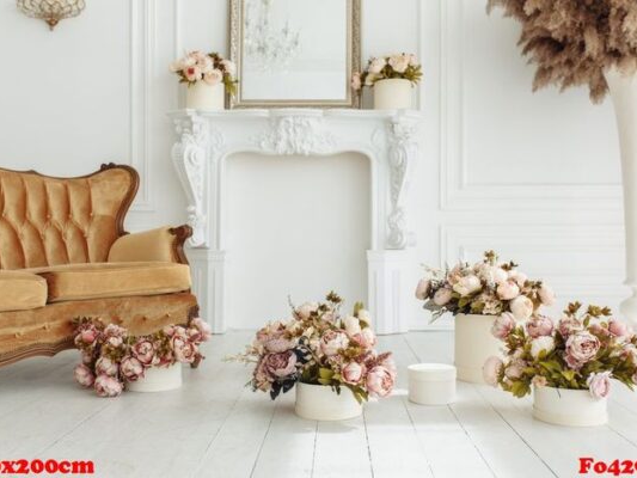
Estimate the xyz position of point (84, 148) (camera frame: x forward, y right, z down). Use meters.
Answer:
(4.27, -1.49, -0.57)

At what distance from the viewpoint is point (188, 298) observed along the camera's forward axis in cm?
314

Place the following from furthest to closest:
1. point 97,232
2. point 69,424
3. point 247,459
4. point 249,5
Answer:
point 249,5, point 97,232, point 69,424, point 247,459

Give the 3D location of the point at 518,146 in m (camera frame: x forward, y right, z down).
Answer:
(4.23, 1.26, -0.58)

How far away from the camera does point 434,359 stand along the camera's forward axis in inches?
129

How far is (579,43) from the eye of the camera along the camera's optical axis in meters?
3.44

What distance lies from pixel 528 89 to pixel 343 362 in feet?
9.35

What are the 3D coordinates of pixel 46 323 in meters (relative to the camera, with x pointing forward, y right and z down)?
(2.65, -1.08, 0.33)

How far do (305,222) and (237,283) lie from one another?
59cm

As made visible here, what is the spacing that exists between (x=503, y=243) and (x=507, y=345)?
7.28 feet

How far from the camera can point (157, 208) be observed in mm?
4271

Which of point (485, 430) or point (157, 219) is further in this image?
point (157, 219)

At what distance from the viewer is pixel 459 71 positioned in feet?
13.9

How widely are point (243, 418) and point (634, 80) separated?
8.51ft

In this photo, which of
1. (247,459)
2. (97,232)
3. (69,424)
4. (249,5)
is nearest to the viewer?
(247,459)

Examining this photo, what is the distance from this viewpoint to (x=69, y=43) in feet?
14.0

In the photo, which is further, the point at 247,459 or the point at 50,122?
the point at 50,122

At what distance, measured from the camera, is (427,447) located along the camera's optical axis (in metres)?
1.84

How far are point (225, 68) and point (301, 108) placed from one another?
52 centimetres

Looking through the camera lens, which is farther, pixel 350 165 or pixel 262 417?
pixel 350 165

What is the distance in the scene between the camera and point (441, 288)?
268 centimetres

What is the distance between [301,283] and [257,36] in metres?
1.59

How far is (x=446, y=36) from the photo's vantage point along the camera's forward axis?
424cm
